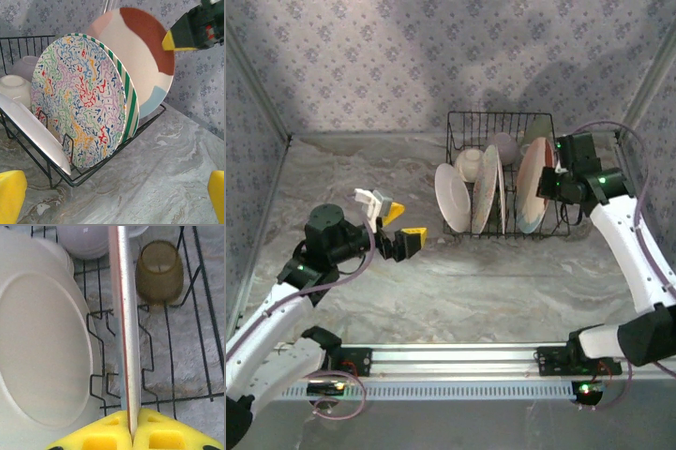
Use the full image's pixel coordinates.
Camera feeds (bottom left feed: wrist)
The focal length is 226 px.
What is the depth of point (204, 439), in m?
0.066
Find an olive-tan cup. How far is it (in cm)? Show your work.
Position in the image: (159, 269)
Endpoints: (159, 239), (159, 304)
Size in the image = 304 − 239 = 65 px
Real size ≈ 8.6 cm
Depth = focal length × real size / size in the image = 226 × 8.6 / 65 = 29.9 cm
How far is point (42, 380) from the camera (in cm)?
21.6
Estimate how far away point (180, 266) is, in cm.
28.2
